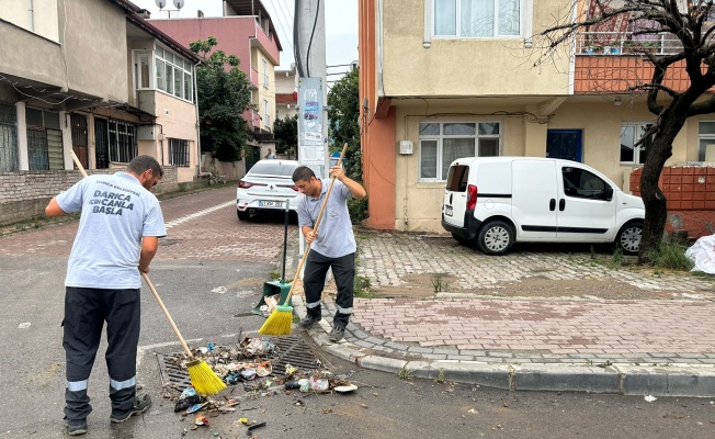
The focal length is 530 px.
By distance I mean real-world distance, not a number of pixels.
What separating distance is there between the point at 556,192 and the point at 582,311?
14.3 ft

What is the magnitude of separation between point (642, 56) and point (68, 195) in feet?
36.5

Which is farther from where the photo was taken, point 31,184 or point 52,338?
point 31,184

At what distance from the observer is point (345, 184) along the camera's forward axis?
4.84 metres

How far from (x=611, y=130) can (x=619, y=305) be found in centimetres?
781

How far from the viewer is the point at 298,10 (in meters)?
6.84

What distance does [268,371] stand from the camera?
439cm

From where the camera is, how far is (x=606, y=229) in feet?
32.9

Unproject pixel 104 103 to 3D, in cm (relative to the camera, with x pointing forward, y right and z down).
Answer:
(1722, -824, -377)

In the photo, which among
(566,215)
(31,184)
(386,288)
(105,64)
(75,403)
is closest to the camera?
(75,403)

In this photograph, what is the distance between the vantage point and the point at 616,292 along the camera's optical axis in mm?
7184

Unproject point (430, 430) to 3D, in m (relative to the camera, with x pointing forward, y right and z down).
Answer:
(3.57, 0.49, 1.43)

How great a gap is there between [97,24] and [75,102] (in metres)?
2.52

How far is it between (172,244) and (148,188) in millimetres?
7076

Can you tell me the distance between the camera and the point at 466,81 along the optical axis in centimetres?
1119

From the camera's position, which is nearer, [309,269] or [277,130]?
[309,269]

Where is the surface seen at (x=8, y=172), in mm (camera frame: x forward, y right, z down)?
(12891, -8522, -1137)

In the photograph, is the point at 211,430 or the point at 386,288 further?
the point at 386,288

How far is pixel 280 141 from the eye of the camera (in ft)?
153

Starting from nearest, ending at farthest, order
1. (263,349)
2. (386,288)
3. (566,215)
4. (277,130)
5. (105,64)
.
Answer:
(263,349) < (386,288) < (566,215) < (105,64) < (277,130)

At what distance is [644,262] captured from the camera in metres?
8.98

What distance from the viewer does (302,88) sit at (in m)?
6.82

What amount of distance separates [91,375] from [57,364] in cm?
49
